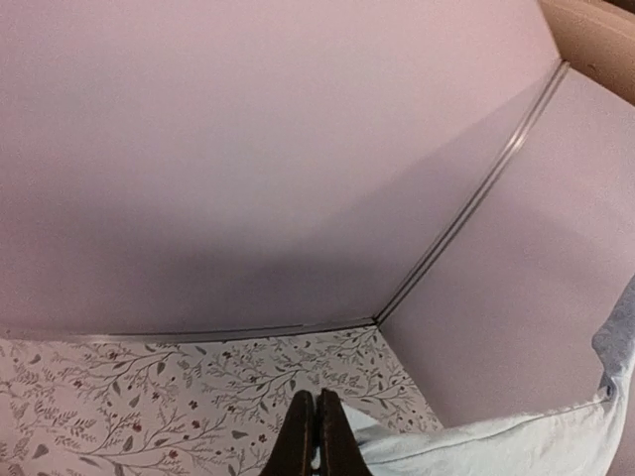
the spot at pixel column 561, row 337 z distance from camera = 61.8 centimeters.
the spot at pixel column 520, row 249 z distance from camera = 73.2 centimeters.
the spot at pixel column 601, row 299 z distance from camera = 55.7 centimeters.
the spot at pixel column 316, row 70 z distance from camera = 42.1 centimeters.
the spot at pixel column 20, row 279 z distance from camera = 39.1 centimeters.
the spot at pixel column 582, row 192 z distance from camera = 61.5 centimeters.
